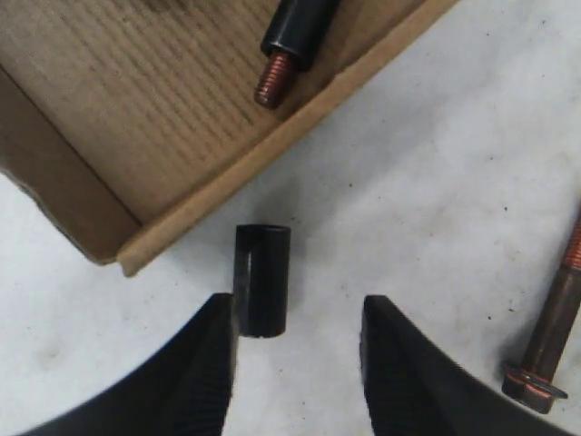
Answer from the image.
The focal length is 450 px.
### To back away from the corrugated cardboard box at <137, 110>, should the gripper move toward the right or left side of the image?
Right.

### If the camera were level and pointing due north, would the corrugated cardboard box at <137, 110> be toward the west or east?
West.

